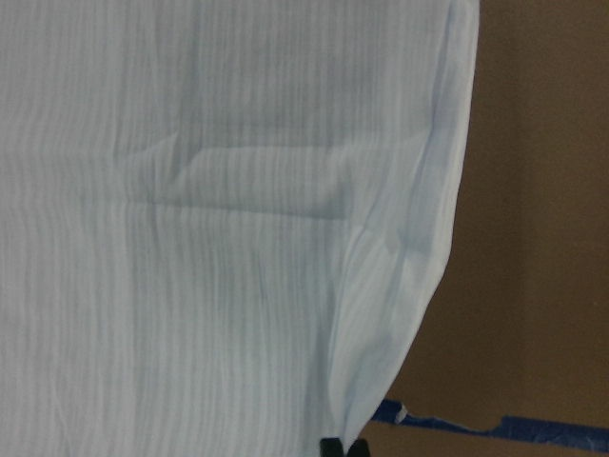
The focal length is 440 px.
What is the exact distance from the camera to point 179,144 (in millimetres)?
195

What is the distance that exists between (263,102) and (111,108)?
69mm

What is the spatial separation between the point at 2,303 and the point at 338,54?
0.620ft

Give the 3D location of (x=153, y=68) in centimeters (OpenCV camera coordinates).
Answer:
(-6.8, -7.1, 19.7)

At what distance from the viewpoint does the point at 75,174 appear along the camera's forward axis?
7.81 inches

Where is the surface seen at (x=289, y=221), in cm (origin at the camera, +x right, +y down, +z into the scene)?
(-0.7, -0.2, 19.1)

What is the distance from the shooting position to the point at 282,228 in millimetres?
191

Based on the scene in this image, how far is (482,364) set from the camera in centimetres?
18.6

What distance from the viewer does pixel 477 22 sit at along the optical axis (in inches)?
7.37

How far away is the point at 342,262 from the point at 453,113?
7.9cm

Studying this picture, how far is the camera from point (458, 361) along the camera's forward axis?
0.186 meters

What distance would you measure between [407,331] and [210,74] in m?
0.140

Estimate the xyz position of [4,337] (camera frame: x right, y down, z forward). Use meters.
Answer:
(-0.139, 0.051, 0.201)

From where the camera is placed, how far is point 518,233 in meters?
0.185

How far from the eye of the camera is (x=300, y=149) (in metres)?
0.190

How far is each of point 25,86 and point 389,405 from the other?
0.713 ft

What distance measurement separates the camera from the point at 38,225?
0.200m

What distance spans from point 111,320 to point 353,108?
0.468ft
